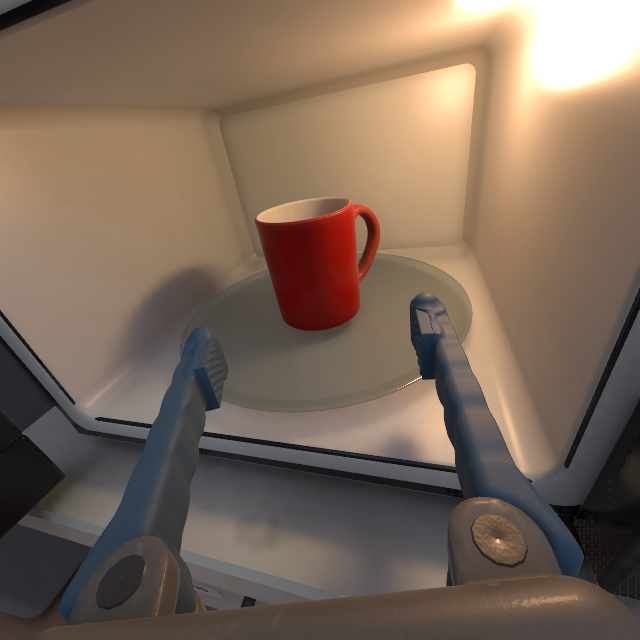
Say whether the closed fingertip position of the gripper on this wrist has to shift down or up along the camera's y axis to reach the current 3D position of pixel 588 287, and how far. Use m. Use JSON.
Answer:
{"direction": "up", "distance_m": 0.021}

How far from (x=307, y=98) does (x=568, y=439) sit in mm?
379

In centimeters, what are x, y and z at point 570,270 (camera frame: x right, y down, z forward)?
(10.7, -2.1, 13.1)

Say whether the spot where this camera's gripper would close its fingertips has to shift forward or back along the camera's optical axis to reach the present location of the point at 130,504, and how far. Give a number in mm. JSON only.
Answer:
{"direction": "back", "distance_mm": 94}

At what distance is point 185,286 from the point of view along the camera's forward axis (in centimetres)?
33.9

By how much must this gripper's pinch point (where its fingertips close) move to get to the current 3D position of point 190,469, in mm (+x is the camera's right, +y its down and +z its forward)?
(-44, 45, -66)

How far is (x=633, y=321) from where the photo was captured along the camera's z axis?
3.84 inches

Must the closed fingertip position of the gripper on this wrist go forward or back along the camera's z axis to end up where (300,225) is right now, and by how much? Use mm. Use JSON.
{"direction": "forward", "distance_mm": 37}

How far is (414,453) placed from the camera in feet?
0.56

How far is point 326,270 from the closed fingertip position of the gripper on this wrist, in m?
0.07

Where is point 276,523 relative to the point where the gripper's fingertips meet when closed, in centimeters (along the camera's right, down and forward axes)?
(-2.4, 11.6, 1.2)

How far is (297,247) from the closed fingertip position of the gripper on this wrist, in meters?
0.08

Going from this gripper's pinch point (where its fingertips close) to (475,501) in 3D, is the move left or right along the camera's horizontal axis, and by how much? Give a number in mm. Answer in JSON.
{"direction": "right", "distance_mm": 36}

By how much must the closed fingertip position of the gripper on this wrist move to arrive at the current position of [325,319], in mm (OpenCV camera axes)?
(7, -9, 80)

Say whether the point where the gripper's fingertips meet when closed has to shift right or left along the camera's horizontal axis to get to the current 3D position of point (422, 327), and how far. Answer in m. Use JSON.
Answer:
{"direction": "right", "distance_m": 0.049}

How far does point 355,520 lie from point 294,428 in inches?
2.52

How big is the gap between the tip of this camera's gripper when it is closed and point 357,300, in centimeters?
10.4

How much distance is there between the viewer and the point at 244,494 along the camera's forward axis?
20.7 cm

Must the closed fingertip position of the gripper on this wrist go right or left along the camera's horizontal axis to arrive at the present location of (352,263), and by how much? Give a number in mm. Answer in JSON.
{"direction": "right", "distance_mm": 29}

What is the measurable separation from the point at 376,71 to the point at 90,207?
0.945 ft
